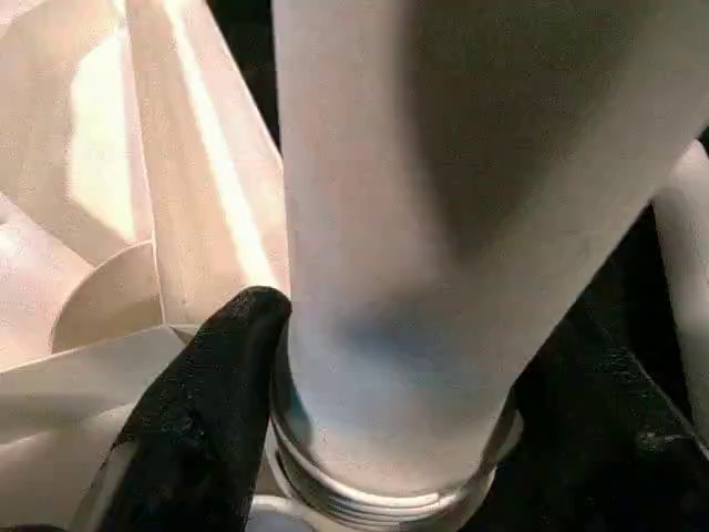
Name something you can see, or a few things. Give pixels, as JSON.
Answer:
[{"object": "tube", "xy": [444, 222]}]

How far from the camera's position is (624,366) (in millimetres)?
73
